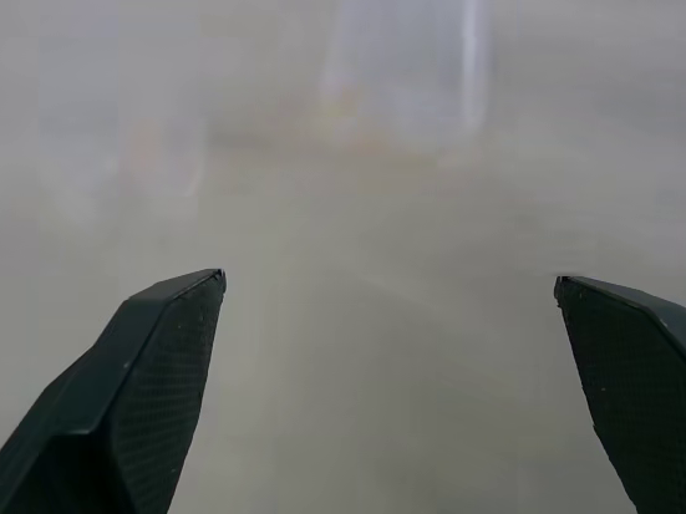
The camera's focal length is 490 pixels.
Looking at this photo, what's the depth of point (204, 313)?
[A] 8.9 centimetres
[B] 37.6 centimetres
[C] 77.6 centimetres
[D] 18.3 centimetres
[A] 8.9 centimetres
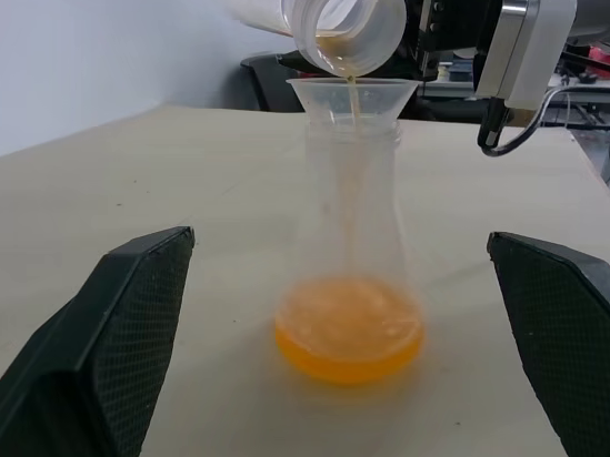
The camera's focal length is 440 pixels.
Looking at this photo, what's the depth of point (419, 71)?
[A] 9.4 centimetres
[B] 2.0 centimetres
[C] 4.3 centimetres
[D] 20.5 centimetres
[D] 20.5 centimetres
